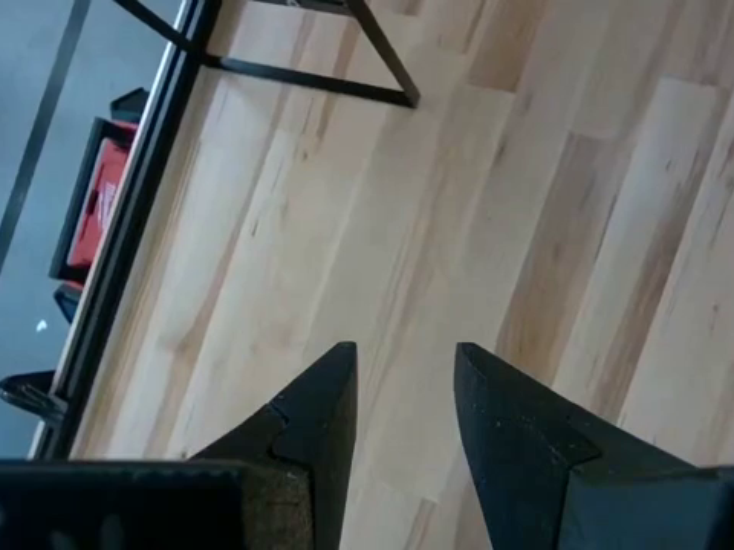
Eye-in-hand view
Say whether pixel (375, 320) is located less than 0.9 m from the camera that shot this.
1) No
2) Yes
2
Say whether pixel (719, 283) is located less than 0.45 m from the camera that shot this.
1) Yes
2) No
1
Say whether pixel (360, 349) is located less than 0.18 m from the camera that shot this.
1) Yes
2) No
2
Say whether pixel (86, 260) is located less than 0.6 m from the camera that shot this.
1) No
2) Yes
1
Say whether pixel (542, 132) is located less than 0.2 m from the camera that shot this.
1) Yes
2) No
2
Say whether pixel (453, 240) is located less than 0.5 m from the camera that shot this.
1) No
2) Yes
2
